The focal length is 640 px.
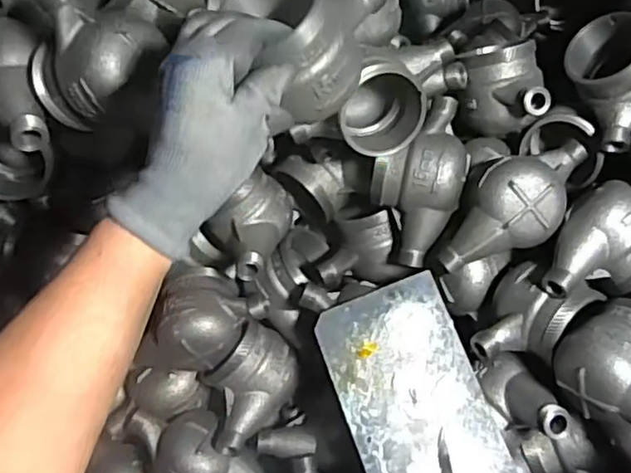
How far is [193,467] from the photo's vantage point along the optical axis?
0.63m

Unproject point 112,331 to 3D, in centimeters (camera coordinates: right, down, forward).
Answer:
(-10.7, 5.0, 35.0)

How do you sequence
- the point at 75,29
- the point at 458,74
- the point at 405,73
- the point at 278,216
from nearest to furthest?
the point at 75,29, the point at 405,73, the point at 458,74, the point at 278,216

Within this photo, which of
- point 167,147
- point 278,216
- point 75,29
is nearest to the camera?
point 167,147

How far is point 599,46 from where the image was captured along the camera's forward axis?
583 millimetres

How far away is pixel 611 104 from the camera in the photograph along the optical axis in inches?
21.88

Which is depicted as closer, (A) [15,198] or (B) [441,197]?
(B) [441,197]

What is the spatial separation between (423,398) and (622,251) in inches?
8.48

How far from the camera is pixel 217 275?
27.22 inches

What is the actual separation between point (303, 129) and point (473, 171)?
0.17 m

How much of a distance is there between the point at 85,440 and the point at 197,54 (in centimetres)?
21.4

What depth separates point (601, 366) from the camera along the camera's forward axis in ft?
1.59

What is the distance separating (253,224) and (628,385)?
0.36 metres

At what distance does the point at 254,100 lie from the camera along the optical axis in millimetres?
366

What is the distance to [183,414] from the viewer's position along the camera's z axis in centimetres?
67.7

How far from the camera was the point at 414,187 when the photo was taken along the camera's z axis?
57.6 centimetres

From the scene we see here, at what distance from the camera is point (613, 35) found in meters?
0.57

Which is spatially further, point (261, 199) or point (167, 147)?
point (261, 199)

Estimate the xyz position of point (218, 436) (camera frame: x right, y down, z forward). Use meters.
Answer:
(-0.092, 0.192, 0.634)

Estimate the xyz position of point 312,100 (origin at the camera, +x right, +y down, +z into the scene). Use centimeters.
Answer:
(-0.1, -8.7, 40.5)

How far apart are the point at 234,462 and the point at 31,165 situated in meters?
0.36

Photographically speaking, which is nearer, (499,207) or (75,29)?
(75,29)

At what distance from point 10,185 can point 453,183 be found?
1.383 ft
